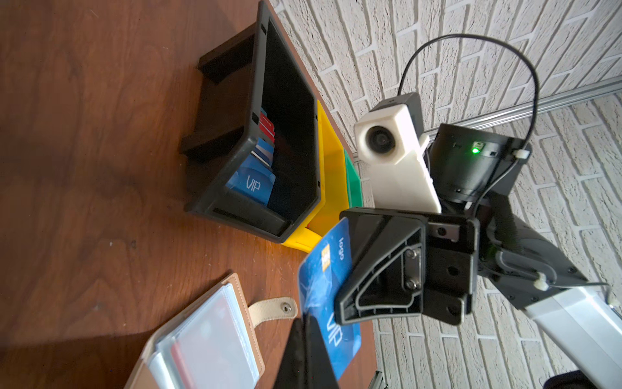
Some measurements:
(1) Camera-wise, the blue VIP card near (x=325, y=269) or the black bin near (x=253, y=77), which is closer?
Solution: the blue VIP card
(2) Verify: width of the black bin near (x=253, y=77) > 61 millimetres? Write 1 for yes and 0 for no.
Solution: 1
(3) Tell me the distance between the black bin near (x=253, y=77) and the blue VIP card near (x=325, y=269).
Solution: 14.0 centimetres
